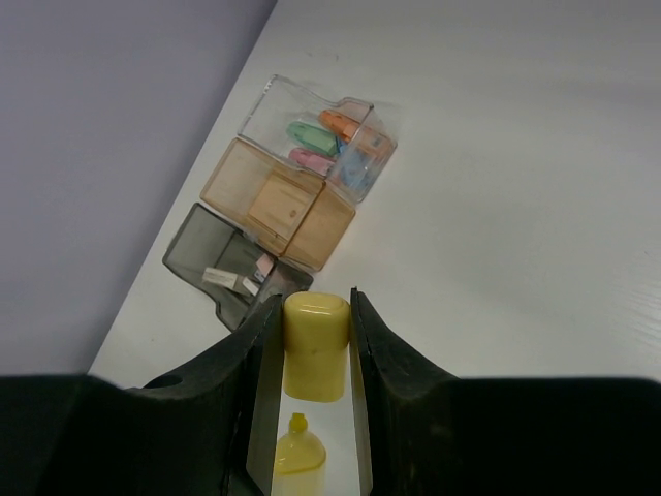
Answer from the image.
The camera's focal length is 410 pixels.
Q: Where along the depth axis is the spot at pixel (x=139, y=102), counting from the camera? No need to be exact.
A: 55 centimetres
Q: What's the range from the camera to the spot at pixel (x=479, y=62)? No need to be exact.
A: 39 centimetres
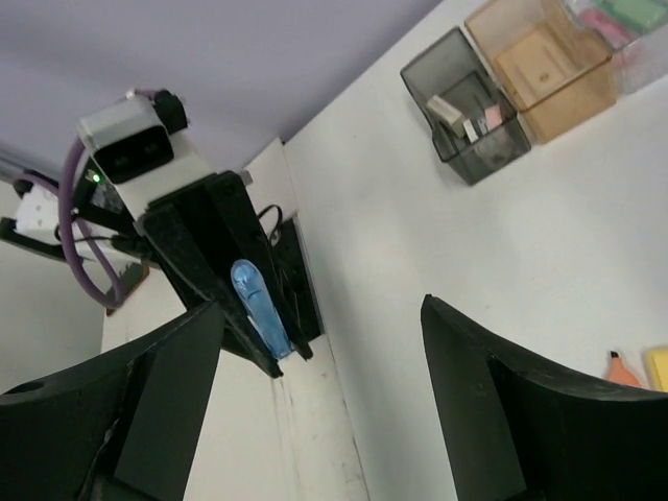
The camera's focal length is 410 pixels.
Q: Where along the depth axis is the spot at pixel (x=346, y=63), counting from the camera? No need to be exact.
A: 65 centimetres
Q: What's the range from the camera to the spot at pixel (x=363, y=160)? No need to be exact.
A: 57 centimetres
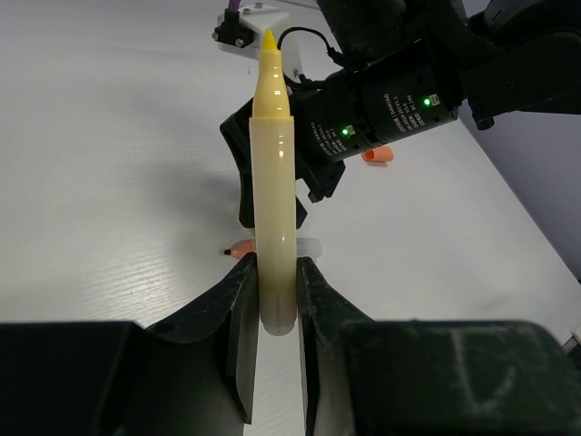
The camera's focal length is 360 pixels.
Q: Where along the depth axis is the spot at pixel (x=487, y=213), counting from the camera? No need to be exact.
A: 57 centimetres
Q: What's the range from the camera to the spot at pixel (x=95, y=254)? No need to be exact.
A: 28 centimetres
